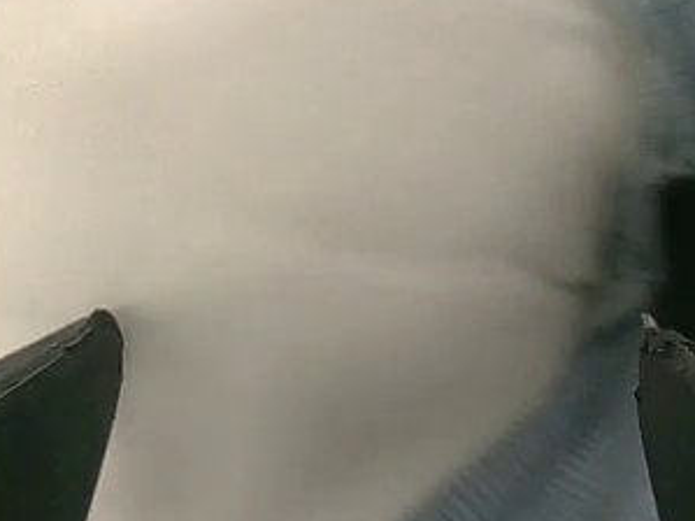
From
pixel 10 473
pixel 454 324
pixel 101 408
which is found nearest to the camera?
pixel 10 473

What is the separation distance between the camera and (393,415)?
17.5 centimetres

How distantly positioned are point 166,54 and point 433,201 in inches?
2.08

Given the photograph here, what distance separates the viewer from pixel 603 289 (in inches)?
7.48

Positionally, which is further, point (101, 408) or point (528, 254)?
point (528, 254)

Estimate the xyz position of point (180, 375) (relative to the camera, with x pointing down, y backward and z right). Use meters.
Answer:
(0.020, -0.160, -0.029)

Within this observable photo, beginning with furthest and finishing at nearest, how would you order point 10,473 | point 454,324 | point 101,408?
point 454,324 > point 101,408 > point 10,473

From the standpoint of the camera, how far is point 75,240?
14.9 cm

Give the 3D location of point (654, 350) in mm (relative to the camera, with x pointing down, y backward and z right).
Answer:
(14, -143, 49)

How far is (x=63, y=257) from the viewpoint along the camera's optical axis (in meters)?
0.149

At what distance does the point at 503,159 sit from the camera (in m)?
0.167

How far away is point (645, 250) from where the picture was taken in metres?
0.196

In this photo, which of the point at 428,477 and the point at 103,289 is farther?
the point at 428,477

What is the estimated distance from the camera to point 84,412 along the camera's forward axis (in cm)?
13.9

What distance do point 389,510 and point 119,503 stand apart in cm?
5.2

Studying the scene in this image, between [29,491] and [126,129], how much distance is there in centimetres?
5.8

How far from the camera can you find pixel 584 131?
174 mm

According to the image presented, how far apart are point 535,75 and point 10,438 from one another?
108 mm

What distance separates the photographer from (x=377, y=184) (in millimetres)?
161

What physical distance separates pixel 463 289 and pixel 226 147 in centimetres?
5.2

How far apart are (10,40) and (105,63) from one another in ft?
0.047

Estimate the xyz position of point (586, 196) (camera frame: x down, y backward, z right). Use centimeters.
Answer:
(-1.3, -17.8, 4.8)

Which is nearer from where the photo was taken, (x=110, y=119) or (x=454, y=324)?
(x=110, y=119)
